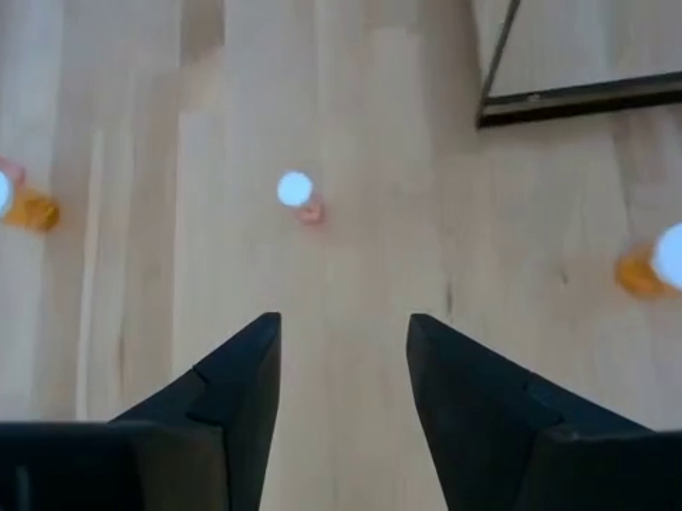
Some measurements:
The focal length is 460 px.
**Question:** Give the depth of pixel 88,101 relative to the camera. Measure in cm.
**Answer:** Maybe 46.1 cm.

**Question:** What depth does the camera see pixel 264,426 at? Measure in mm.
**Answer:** Approximately 87 mm.

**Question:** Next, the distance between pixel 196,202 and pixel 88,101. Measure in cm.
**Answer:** Around 17.5 cm, point to point.

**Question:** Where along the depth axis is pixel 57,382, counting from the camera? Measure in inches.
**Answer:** About 15.8 in from the camera.

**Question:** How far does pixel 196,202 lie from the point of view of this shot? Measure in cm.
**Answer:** I'd estimate 42.1 cm.

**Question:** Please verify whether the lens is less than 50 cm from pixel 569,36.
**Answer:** yes

